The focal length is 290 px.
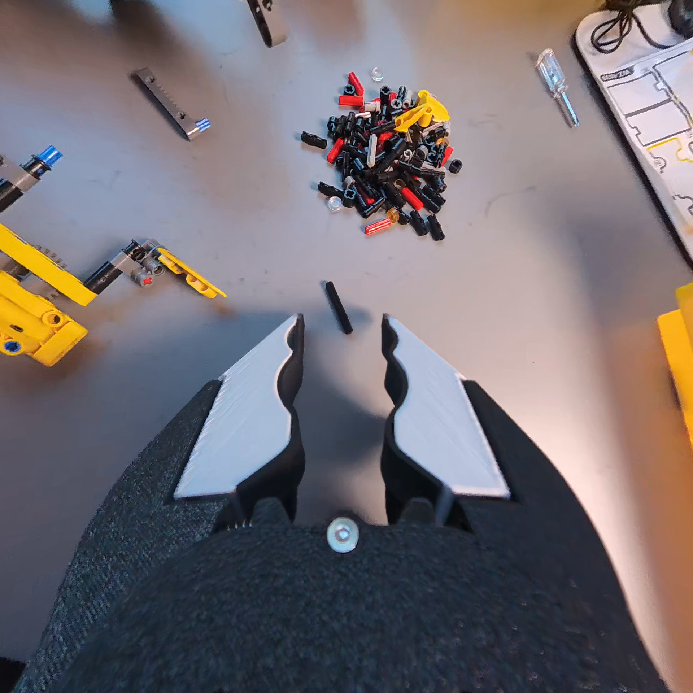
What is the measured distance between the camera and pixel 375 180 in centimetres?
17.3

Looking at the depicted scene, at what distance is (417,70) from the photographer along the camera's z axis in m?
0.202

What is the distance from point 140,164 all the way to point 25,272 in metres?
0.085

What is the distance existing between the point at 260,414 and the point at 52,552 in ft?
0.463

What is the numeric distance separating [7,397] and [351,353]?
0.171 meters

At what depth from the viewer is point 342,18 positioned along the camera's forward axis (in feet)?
0.677

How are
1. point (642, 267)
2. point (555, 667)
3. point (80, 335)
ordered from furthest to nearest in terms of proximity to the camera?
point (642, 267), point (80, 335), point (555, 667)

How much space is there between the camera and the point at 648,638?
0.141 metres

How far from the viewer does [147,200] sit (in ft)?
0.553

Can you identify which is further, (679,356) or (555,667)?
(679,356)

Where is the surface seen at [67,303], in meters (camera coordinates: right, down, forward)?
(-0.148, -0.023, 0.154)

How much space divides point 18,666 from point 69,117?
0.278 m

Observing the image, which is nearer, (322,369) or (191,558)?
(191,558)

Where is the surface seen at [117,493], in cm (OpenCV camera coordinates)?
(-4.8, 3.1, 6.2)

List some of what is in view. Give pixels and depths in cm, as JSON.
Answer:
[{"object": "short black axle", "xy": [338, 306], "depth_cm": 16.0}, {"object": "grey toothed rack", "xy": [169, 103], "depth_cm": 17.4}]

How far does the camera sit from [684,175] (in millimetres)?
189

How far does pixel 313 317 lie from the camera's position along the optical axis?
0.162 meters

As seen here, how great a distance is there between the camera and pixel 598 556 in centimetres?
5.2
